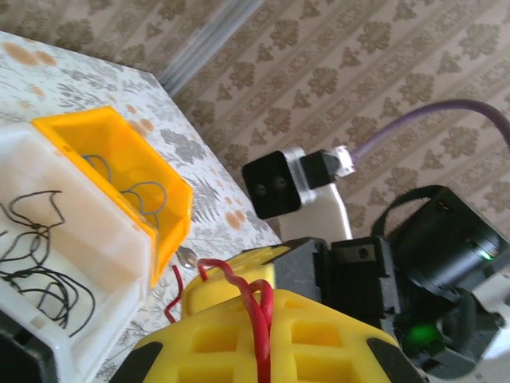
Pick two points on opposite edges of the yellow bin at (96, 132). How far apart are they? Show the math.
Physical size ≈ 18.1 cm
Opposite edges: (79, 112), (178, 246)
Size in pixels = √((178 − 79)² + (246 − 112)²) = 167 px
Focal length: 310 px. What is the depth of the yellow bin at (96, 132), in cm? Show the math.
Depth = focal length × physical size / size in pixels = 310 × 18.1 / 167 = 33.6 cm
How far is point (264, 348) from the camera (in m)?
0.063
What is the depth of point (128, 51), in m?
0.626
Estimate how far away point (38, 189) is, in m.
0.263
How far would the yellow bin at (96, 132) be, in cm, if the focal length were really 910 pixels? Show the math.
Depth = focal length × physical size / size in pixels = 910 × 18.1 / 167 = 98.6 cm
